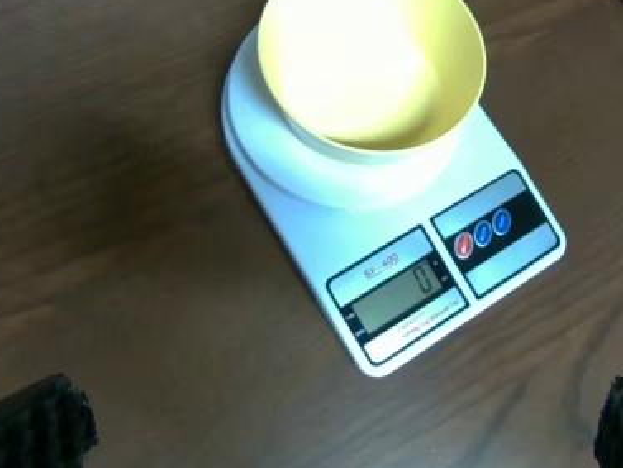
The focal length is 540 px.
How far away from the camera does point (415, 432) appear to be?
302 millimetres

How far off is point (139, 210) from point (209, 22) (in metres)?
0.139

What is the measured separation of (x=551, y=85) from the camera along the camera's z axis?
1.212ft

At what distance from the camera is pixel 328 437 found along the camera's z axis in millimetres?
299

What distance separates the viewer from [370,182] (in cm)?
29.6

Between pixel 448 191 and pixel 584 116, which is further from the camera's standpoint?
pixel 584 116

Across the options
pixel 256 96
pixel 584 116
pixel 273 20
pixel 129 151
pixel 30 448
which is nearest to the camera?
pixel 30 448

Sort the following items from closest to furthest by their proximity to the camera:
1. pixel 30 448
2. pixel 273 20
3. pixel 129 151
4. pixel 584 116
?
pixel 30 448
pixel 273 20
pixel 129 151
pixel 584 116

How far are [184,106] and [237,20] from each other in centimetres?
7.4

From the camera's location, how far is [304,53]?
1.012ft

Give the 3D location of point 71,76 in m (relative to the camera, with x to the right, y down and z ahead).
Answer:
(-0.152, -0.100, 0.350)

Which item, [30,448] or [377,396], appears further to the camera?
[377,396]

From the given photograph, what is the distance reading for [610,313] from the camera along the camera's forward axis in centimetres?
32.6

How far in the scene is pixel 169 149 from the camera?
13.40 inches

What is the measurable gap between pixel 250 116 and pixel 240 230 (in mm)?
69

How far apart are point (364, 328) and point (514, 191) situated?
0.126 metres

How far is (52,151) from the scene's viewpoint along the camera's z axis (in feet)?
1.101

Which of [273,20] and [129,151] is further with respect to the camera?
[129,151]

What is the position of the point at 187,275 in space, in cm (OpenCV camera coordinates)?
(-7.2, 2.4, 31.9)

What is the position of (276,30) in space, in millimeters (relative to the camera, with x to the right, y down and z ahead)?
(-18, -108, 286)

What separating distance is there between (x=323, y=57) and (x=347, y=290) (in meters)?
0.135

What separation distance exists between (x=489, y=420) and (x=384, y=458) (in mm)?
65

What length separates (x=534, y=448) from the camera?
302 mm
